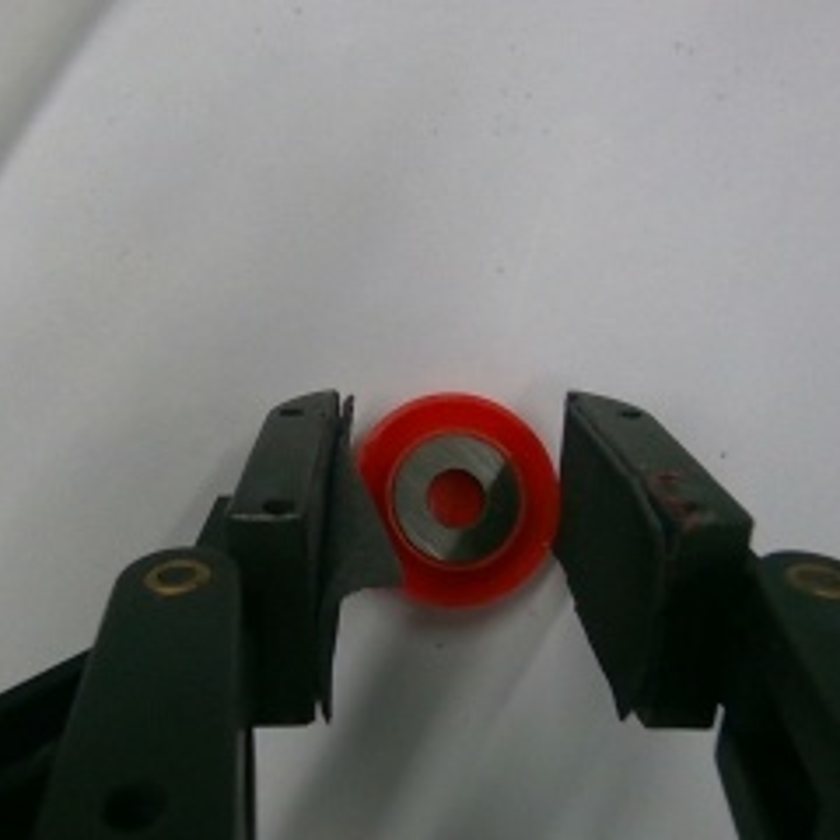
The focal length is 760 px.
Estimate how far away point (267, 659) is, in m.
0.07
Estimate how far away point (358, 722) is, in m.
0.10
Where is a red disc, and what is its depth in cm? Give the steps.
Pixel: (442, 414)
Endpoints: (430, 398), (505, 594)
Span in pixels = √((505 − 430)² + (594 − 398)²) = 210 px
Actual span ≈ 2.9 cm
Distance = focal length × actual span ÷ span in pixels = 760 × 2.9 ÷ 210 = 10.5 cm
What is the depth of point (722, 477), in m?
0.11
